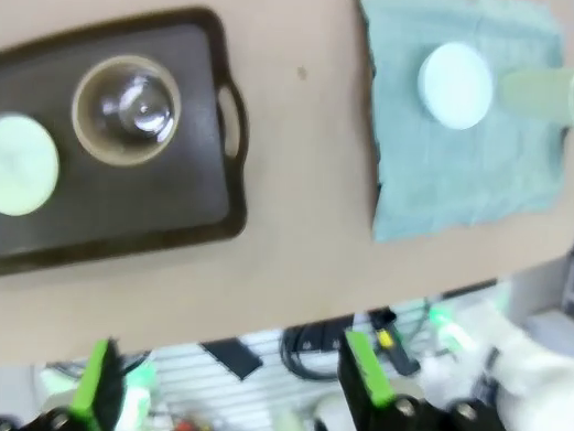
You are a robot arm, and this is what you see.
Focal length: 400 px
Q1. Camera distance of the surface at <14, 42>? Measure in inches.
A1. 15.0 in

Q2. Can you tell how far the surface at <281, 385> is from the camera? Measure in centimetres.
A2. 78.6 cm

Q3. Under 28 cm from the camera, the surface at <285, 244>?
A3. no

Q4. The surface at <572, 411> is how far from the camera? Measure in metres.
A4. 0.505 m

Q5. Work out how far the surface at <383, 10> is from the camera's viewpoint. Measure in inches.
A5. 18.0 in

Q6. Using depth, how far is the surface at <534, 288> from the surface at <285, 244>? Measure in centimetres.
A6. 206.2 cm

